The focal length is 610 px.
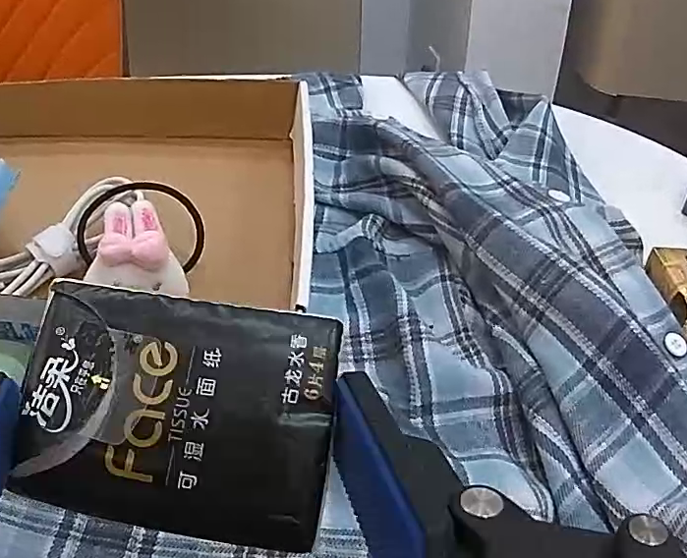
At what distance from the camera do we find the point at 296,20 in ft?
3.343

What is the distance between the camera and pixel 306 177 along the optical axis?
26.6 cm

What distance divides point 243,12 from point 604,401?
3.193 feet

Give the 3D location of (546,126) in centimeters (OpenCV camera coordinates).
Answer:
(13.5, -9.3, 36.7)

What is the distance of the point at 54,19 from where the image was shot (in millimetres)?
549

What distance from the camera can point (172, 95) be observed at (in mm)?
337

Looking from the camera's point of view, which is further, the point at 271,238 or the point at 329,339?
the point at 271,238

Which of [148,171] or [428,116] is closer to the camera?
[148,171]

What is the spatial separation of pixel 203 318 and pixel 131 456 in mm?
31

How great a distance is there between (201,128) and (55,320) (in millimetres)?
260

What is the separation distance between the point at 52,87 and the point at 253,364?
29.7cm

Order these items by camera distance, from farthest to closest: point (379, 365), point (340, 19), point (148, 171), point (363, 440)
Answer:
point (340, 19), point (148, 171), point (379, 365), point (363, 440)

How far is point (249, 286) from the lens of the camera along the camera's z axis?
272 mm

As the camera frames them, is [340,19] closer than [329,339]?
No

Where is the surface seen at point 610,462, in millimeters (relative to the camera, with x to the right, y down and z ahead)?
(101, 66, 198)

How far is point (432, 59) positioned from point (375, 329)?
4.244 feet

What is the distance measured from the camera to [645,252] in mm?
326

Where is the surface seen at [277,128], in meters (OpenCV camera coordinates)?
(-0.038, -0.090, 0.354)

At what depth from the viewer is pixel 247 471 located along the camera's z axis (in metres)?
0.107

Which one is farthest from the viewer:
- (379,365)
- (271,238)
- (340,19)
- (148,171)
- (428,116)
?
(340,19)

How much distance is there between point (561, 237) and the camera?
281 mm

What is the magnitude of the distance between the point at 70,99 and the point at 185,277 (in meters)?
0.166

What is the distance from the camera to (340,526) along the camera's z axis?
193 mm
